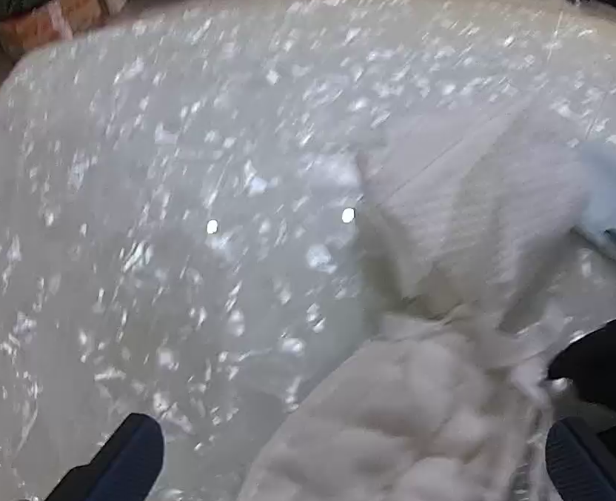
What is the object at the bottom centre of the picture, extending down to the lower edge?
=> A white, puffy cloth
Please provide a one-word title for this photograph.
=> Fabrics
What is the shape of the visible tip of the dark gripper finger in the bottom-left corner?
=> Rounded
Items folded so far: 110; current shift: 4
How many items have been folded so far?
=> So far, 110 items have been folded.
Which one is more in the foreground, the pearly table near (122, 230) or the surface at (478, 429)?
=> surface at (478, 429)
